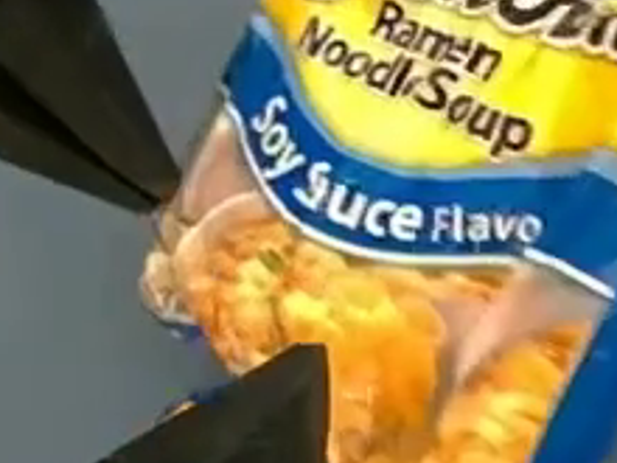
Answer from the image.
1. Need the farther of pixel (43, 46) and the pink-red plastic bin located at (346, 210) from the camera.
not in this picture
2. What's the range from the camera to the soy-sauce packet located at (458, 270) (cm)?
15.5
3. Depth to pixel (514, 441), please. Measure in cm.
14.4
